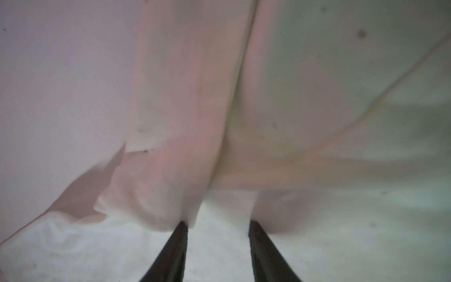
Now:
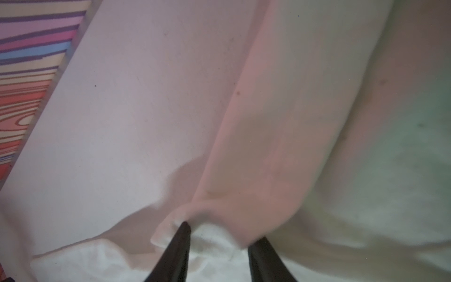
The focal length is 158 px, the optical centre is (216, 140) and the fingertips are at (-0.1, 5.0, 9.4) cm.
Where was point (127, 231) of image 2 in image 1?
[75, 197]
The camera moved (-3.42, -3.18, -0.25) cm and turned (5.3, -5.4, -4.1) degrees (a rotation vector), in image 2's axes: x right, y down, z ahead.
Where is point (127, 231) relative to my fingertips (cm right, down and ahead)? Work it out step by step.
Match in image 1: (75, 197)
Lens distortion: small
Without the rotation = (75, 197) rotated by (-5.3, 5.4, 4.1) degrees = (92, 200)
Shift in x = 92 − 127 = -35 px
Pixels from centre = 92 − 216 = -124 px
Depth = (focal length × move right − pixels from centre × move ahead) / shift = (158 × (-3.42) − (-124) × (-0.25)) / (-35) = (-540.36 − 31) / (-35) = -571.36 / (-35) = 16.3 cm
Right of the camera ≈ -9.2 cm
Down from the camera ≈ 8.8 cm
From the fingertips = (right, down, depth) − fingertips = (-9.2, 8.8, 16.3) − (-0.1, 5.0, 9.4) = (-9.1, 3.8, 6.9) cm
Would the fingertips close on that exact spot? no
